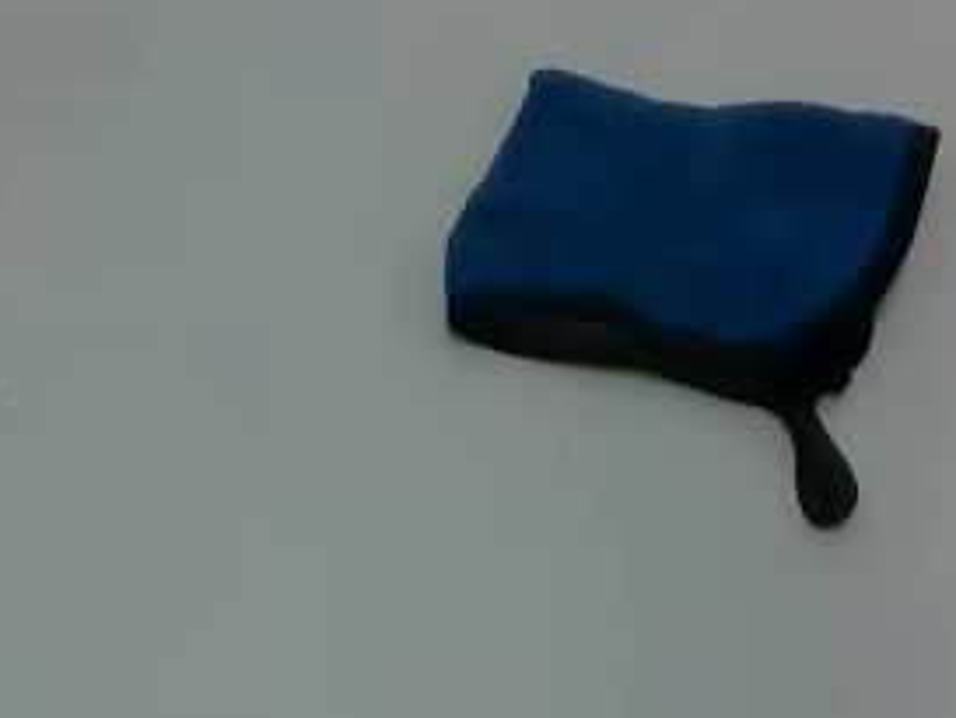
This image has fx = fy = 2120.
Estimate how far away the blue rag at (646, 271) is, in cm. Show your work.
Physical size ≈ 11.7 cm
Edges: (456, 228), (872, 324)
Apparent size = √((872 − 456)² + (324 − 228)²) = 427 px
Depth = focal length × physical size ÷ apparent size = 2120 × 11.7 ÷ 427 = 58.1 cm
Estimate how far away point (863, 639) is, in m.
0.539
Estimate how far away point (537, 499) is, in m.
0.569
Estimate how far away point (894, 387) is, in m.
0.579
